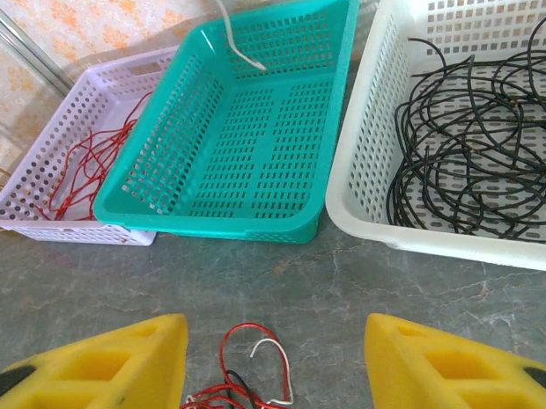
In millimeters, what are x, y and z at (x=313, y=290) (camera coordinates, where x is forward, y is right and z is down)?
(354, 41, 88)

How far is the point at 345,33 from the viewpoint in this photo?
387 mm

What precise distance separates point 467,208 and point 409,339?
0.308m

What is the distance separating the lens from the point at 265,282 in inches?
14.84

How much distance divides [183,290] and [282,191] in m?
0.168

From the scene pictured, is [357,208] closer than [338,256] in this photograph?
Yes

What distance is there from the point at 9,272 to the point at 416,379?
648 millimetres

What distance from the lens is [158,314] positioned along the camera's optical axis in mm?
403

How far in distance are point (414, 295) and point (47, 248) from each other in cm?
52.9

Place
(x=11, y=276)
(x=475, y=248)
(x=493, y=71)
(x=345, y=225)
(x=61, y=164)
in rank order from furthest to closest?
(x=61, y=164) → (x=11, y=276) → (x=493, y=71) → (x=345, y=225) → (x=475, y=248)

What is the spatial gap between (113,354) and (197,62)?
51.8 centimetres

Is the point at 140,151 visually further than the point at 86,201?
No

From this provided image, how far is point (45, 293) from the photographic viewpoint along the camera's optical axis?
1.590 feet

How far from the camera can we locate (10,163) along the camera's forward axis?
0.693 m

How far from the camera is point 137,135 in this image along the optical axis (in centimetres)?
42.7

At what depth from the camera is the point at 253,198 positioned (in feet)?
1.442

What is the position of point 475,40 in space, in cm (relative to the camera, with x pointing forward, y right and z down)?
(41.7, 25.1, -20.2)

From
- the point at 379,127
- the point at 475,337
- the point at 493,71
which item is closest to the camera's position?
the point at 475,337

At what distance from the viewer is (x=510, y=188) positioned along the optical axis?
0.330 meters

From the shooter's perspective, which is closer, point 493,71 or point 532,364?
point 532,364

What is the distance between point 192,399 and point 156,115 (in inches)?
13.23

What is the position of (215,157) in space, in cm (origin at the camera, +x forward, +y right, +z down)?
(50.5, -8.4, -7.0)

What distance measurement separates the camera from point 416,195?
360mm
